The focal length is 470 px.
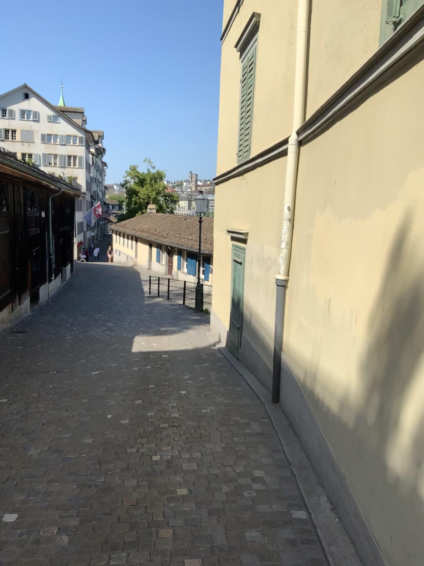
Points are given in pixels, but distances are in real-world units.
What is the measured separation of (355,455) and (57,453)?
2472 millimetres

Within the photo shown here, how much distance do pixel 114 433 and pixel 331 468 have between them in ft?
7.00

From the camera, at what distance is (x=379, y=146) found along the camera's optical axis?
2381 mm

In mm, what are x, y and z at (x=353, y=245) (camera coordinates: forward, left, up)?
(2744, -813, 208)

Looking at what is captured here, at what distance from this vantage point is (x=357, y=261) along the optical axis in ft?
8.65

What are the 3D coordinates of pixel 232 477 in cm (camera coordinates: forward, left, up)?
(333, -13, -138)

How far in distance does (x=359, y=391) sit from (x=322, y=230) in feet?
4.65

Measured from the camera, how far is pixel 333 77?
3.50m

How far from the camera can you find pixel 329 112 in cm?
338

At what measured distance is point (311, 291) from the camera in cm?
378

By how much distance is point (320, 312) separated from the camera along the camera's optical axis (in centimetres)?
347

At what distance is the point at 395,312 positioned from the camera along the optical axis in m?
2.04

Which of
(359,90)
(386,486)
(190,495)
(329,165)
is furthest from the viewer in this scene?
(329,165)

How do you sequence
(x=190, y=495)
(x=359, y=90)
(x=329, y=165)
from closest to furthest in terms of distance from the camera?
(x=359, y=90)
(x=190, y=495)
(x=329, y=165)

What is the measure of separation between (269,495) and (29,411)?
2984 millimetres

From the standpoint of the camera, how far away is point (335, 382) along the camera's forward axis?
2.96 meters

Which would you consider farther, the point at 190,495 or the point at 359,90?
the point at 190,495

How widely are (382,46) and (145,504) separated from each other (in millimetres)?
2914

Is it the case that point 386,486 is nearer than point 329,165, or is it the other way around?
point 386,486

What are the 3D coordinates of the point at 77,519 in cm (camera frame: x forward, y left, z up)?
(280, 80, -141)

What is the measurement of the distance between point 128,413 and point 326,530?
9.08 feet

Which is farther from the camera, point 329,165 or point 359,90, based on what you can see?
point 329,165

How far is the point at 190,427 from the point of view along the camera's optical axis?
14.6ft
